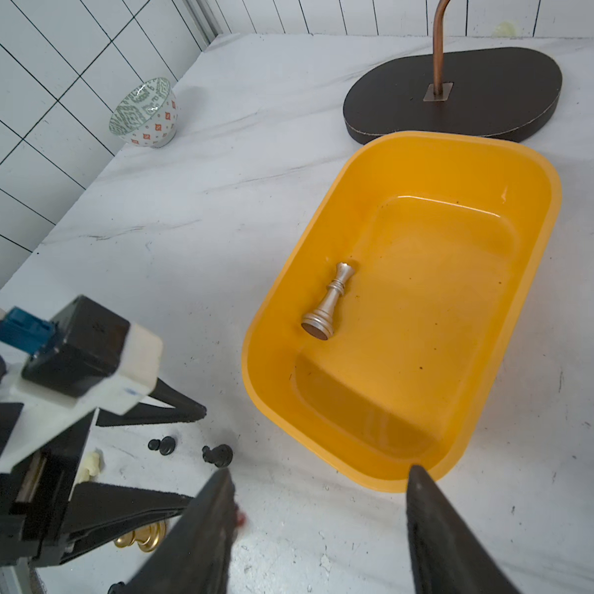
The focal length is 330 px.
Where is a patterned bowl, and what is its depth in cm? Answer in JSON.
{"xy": [153, 130], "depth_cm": 50.8}
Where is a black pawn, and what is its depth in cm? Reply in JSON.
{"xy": [219, 456], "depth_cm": 28.2}
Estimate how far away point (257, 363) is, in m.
0.263
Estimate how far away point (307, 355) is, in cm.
29.8
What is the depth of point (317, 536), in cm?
24.0
